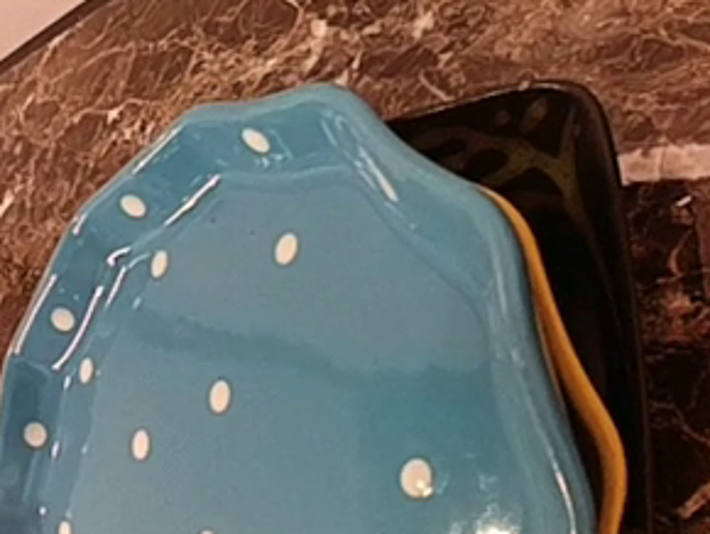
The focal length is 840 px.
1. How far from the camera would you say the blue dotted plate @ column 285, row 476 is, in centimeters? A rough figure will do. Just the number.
17
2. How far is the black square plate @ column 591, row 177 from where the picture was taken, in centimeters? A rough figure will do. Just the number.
17
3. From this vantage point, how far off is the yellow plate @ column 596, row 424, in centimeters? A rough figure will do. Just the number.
13
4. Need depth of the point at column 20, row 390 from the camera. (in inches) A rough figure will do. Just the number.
9
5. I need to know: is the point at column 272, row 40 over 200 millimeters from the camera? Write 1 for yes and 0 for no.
1
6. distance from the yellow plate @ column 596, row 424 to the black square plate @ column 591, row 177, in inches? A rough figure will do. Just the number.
2
